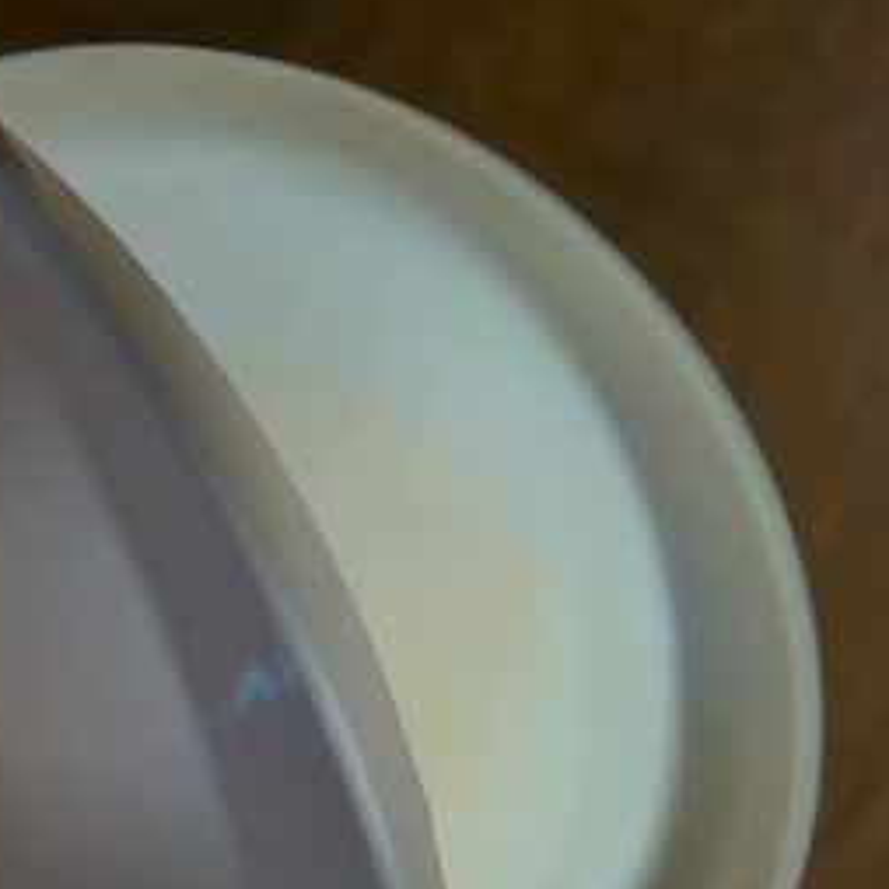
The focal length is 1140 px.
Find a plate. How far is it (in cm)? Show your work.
Location: (463, 362)
Opposite edges: (345, 572), (706, 364)
Apparent span = √((706 − 345)² + (572 − 364)²) = 417 px
Real span ≈ 6.7 cm
Depth = focal length × real span / apparent span = 1140 × 6.7 / 417 = 18.3 cm
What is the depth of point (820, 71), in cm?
15.3
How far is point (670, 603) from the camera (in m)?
0.180
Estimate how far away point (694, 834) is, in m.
0.185
